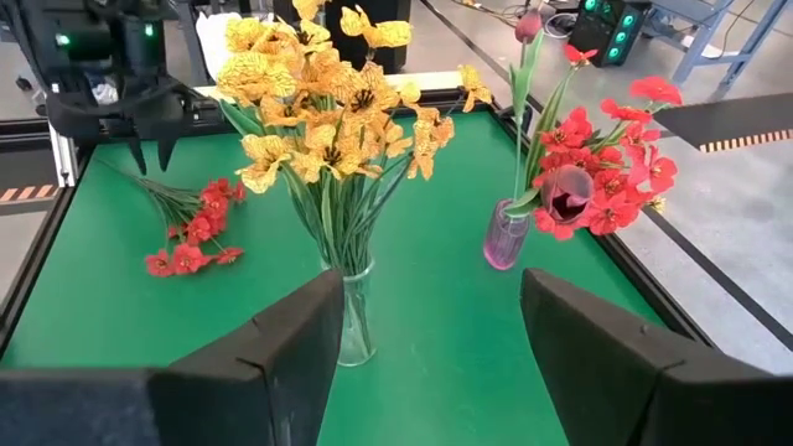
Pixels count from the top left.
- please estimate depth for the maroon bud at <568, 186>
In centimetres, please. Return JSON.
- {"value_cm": 26.0}
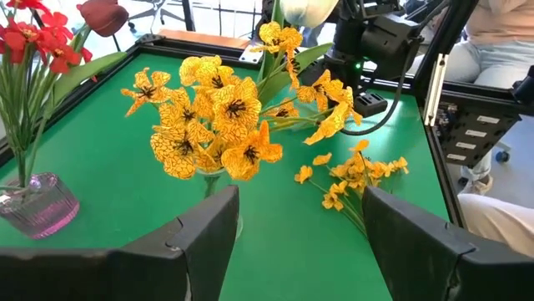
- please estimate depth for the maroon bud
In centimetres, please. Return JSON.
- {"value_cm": 29.0}
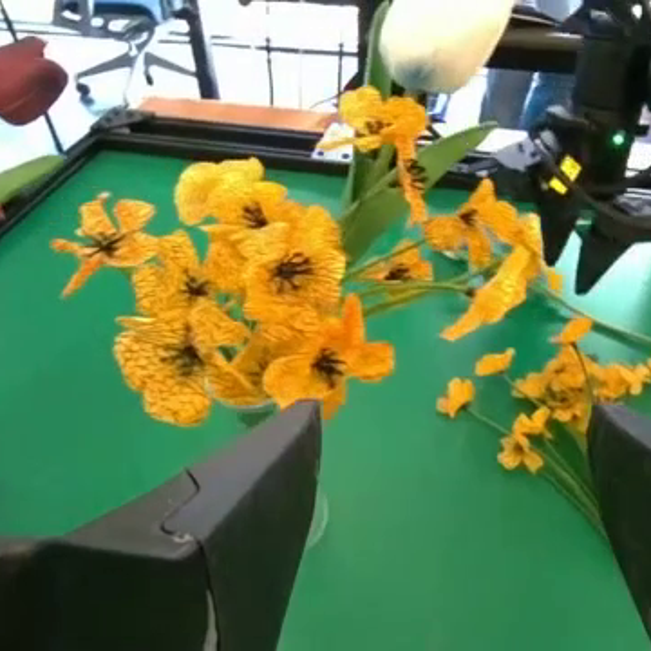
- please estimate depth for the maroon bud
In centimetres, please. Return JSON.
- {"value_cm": 29.7}
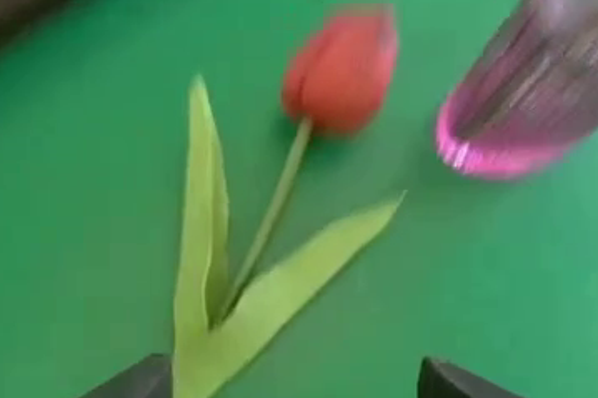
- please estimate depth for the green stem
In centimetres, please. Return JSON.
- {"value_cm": 19.5}
